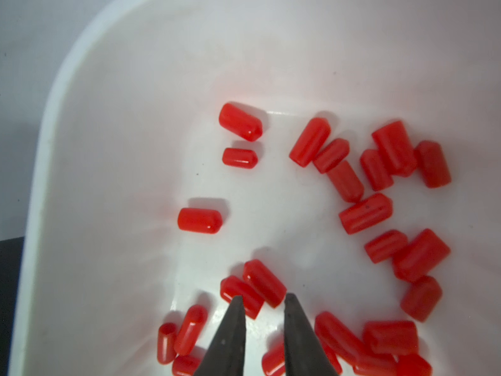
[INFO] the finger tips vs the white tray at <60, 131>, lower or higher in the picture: Lower
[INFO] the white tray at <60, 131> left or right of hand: Left
